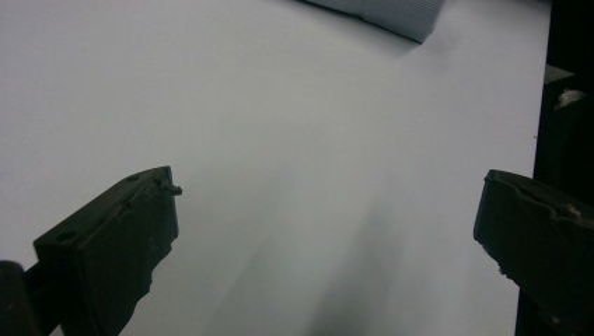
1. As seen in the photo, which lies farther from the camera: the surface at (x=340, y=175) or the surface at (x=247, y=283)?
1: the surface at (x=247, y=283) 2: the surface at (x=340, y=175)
2
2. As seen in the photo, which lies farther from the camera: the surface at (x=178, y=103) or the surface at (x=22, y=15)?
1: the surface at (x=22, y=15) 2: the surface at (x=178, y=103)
1
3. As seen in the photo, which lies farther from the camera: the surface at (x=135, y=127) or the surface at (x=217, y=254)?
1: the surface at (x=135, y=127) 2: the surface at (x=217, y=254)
1
